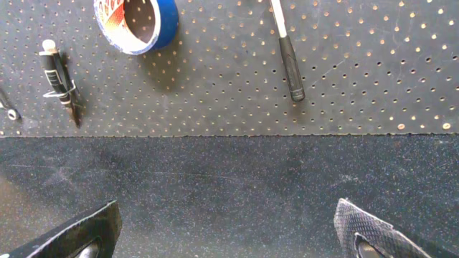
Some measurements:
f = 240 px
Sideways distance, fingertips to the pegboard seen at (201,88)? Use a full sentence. To be in line with the pegboard seen at (201,88), the fingertips should slide 4.6 cm left.
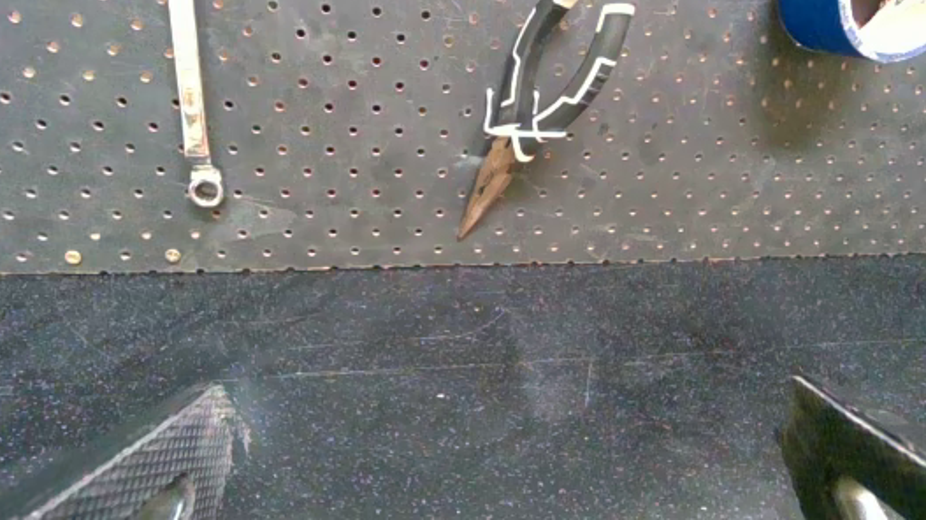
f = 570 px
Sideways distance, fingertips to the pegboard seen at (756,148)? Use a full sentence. To be in line with the pegboard seen at (756,148), the fingertips should slide 15.7 cm right.
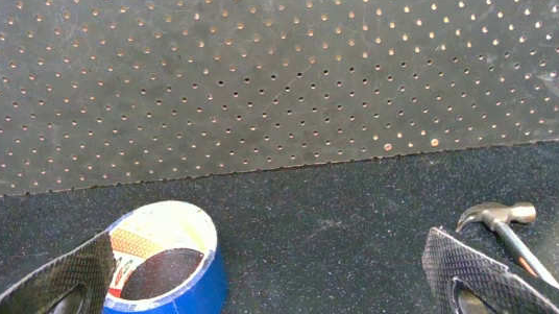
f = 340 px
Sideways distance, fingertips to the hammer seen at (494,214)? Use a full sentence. To be in line with the hammer seen at (494,214), the fingertips should slide 17.9 cm right.
